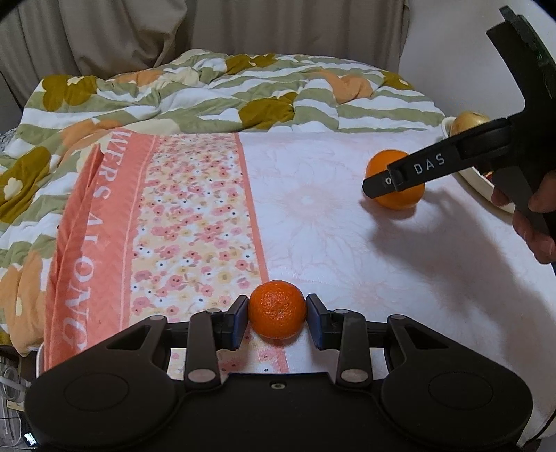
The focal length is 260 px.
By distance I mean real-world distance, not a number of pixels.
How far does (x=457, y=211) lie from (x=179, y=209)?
0.954ft

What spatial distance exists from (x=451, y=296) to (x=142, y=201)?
295 millimetres

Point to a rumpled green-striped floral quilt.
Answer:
[209, 87]

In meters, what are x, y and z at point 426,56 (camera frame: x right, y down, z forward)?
(0.708, -0.894, 0.851)

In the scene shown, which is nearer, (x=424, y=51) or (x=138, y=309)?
(x=138, y=309)

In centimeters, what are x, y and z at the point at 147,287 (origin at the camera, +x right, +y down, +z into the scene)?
(-10.1, 3.4, 17.9)

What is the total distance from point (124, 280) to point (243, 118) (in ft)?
1.828

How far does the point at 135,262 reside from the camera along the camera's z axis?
0.189 m

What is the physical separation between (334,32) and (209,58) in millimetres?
698

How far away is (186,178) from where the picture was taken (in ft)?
0.797

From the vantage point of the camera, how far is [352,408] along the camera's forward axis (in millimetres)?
50

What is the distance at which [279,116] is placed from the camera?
607 millimetres

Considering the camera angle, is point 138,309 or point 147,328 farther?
point 138,309

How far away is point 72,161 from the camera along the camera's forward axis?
1.587ft

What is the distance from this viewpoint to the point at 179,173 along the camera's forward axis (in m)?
0.248

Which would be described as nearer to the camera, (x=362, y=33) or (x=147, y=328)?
(x=147, y=328)

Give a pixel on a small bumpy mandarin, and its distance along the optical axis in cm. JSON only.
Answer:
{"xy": [277, 309], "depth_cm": 13.8}

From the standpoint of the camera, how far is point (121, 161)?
10.21 inches

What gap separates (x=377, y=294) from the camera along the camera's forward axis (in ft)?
0.609

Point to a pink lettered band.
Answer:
(94,226)
